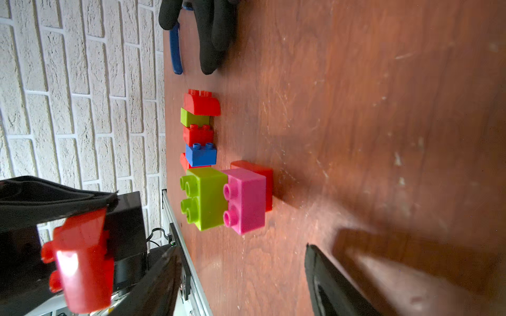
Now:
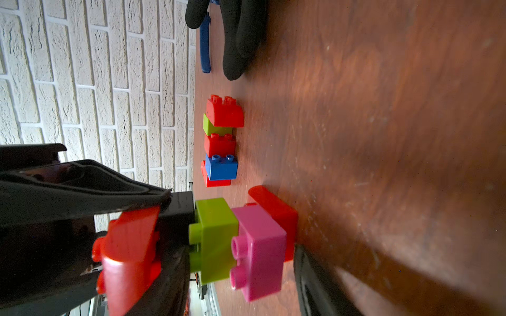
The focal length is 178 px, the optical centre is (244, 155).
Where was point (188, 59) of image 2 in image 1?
[155, 64]
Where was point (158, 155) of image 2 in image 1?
[126, 163]
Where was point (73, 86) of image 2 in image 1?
[21, 92]
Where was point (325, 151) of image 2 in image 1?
[289, 114]
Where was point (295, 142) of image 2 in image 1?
[266, 113]
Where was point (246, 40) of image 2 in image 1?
[219, 37]
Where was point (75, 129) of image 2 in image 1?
[25, 140]
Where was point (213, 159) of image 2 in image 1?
[194, 146]
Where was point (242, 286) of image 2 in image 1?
[234, 224]
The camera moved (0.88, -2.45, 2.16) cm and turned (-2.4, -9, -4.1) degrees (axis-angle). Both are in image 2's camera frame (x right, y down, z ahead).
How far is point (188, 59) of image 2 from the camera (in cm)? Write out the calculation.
Same point in image 1: (155, 64)
Lens distortion: small, but non-square pixels can throw off triangulation
Depth by eye ≈ 61.0 cm
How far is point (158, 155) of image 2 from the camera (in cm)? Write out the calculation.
Same point in image 1: (126, 163)
Lens distortion: small
Corrected for the turn = (126, 163) rotated by (2.4, 9, 4.1) degrees = (163, 148)
Disparity in y = 148 - 155 = -7 px, too small to triangulate
Depth by eye ≈ 65.8 cm
